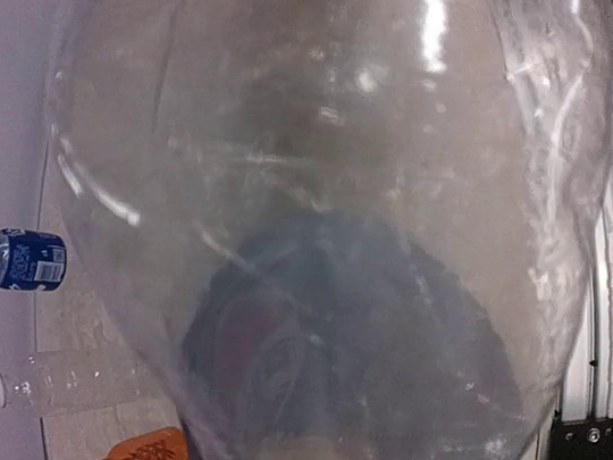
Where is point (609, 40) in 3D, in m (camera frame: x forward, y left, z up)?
(0.265, -0.278, 0.173)

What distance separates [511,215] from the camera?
284mm

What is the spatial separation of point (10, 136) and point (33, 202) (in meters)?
0.128

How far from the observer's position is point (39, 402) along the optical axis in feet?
0.917

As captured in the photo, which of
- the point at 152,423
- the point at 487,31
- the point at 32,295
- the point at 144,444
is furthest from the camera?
the point at 32,295

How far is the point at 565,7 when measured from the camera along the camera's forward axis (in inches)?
11.34

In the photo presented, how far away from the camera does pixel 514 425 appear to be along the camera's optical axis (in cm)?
26.8

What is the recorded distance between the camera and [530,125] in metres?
0.286

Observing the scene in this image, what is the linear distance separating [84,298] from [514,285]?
20.44 inches

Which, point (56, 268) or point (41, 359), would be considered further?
point (56, 268)

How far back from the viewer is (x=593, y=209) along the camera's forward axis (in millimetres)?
264

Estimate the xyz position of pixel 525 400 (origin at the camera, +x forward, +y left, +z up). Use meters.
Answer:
(0.271, -0.176, -0.138)

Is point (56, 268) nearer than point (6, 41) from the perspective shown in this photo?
Yes

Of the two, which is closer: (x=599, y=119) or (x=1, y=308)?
(x=599, y=119)

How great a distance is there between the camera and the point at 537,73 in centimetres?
29.0

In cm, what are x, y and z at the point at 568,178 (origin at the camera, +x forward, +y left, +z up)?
(28.1, -21.6, 4.2)

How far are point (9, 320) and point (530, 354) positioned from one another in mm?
736

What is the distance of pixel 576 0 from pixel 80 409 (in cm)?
62.5

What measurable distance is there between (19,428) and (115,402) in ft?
1.230

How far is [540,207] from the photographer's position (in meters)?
0.282

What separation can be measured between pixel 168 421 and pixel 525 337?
1.250 ft

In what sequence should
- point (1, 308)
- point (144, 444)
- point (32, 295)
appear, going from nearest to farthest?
point (144, 444), point (1, 308), point (32, 295)

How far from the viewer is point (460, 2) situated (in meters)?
0.302
